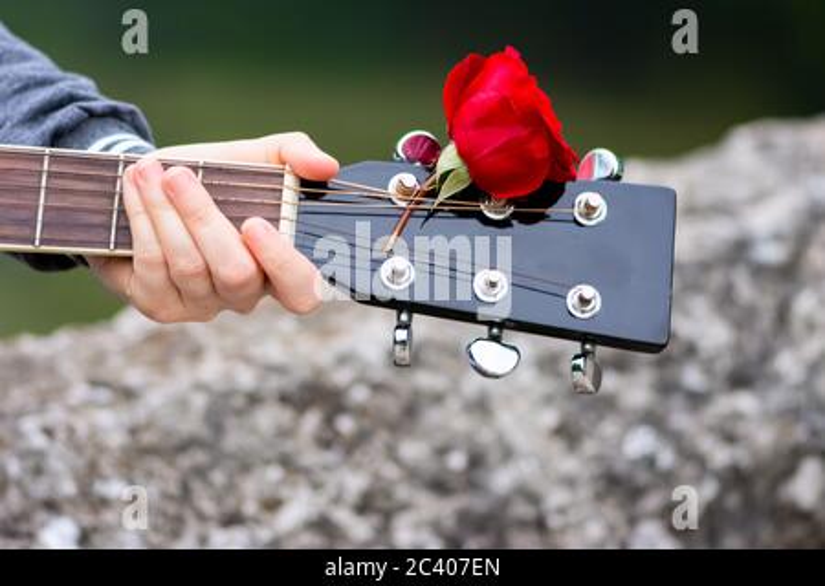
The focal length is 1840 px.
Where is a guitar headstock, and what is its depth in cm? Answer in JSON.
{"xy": [503, 257], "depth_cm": 86.6}
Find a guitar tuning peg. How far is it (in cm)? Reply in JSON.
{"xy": [585, 370], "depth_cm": 84.1}
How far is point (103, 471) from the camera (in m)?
1.11
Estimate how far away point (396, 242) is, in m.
0.87
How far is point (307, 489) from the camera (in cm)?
115.5
